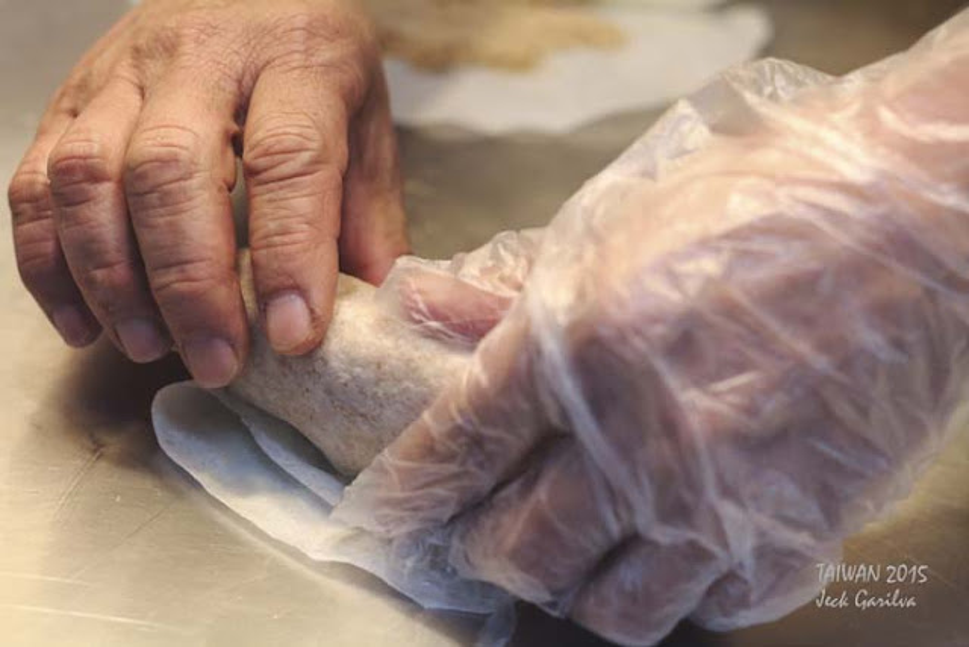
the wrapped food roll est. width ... 51 millimeters.
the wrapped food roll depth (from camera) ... 445 millimeters.
